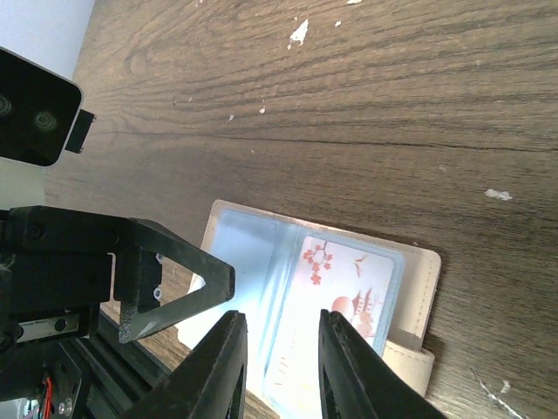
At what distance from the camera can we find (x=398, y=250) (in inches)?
6.24

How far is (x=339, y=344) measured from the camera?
0.07m

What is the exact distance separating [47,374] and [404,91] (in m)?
0.43

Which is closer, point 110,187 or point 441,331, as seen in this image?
point 441,331

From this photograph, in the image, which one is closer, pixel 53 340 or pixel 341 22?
pixel 53 340

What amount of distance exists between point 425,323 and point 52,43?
0.72 meters

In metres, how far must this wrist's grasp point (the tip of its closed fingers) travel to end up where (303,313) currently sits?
0.08

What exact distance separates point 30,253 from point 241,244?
0.11 meters

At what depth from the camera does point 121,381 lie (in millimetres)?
290

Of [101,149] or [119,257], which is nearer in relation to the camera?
[119,257]

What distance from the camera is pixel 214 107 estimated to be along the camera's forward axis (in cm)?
28.2

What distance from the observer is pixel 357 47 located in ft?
0.66

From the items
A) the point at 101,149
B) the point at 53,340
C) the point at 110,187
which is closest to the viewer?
the point at 53,340

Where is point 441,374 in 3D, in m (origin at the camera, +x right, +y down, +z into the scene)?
(0.068, 0.068, 0.139)

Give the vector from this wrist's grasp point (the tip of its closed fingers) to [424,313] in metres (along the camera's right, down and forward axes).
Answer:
(0.061, 0.010, 0.050)

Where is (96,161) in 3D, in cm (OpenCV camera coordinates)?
(-22.6, -6.0, 42.2)

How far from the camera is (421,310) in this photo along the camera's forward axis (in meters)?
0.15

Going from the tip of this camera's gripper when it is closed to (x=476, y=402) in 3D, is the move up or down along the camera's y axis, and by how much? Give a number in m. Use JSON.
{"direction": "down", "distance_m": 0.040}

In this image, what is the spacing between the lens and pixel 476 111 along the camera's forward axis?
0.15 meters

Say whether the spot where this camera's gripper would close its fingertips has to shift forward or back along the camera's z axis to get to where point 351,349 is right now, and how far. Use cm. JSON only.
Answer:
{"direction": "back", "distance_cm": 2.4}

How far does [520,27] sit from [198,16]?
0.28m

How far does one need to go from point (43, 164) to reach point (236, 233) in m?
0.11

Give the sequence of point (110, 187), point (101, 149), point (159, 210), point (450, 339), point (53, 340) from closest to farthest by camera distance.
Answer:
point (450, 339), point (53, 340), point (159, 210), point (110, 187), point (101, 149)

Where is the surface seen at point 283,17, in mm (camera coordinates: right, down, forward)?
(5, -142, 249)

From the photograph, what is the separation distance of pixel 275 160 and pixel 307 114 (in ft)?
0.12

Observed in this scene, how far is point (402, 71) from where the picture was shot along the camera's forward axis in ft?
0.59

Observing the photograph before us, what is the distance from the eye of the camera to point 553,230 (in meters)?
0.13
